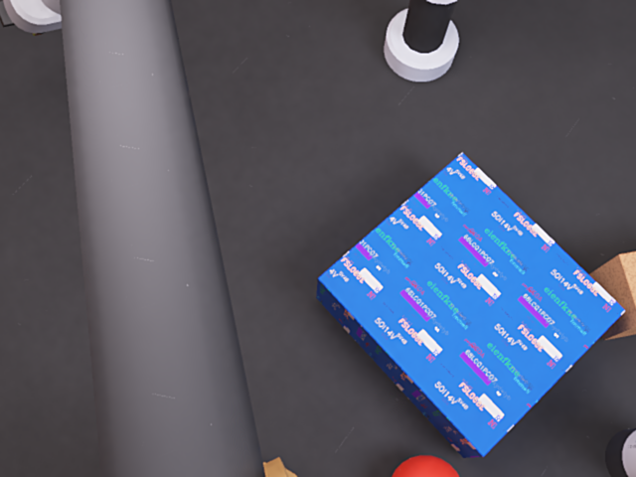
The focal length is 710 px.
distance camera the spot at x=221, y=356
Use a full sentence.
Along the camera's viewing axis, the spot at x=221, y=356 is 314 millimetres out.
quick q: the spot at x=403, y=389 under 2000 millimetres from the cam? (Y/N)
Y
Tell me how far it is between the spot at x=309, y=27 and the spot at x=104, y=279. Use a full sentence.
The vector from the spot at x=309, y=27 to the spot at x=104, y=279 has a length of 576 millimetres.
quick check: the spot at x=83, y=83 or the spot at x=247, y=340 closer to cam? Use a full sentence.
Of the spot at x=83, y=83 and the spot at x=247, y=340, the lower depth value goes to the spot at x=83, y=83.
